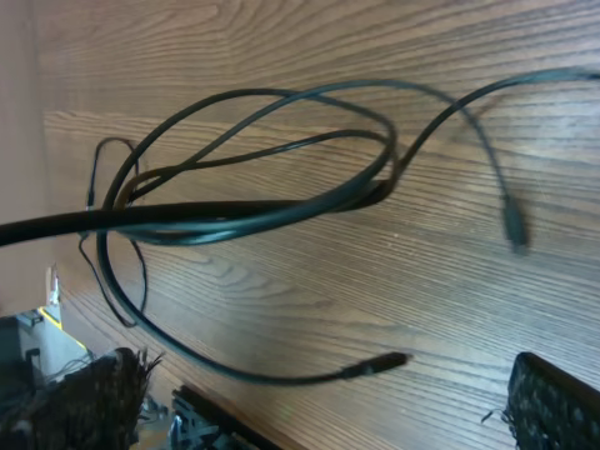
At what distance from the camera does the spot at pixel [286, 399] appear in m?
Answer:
around 0.459m
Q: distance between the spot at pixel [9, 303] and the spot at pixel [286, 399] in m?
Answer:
around 0.613m
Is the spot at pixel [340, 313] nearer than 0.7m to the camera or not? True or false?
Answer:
true
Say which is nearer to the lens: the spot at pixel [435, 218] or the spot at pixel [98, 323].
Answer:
the spot at pixel [435, 218]
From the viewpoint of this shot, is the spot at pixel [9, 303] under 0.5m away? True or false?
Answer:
false
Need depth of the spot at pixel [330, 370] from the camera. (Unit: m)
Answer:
around 0.411m
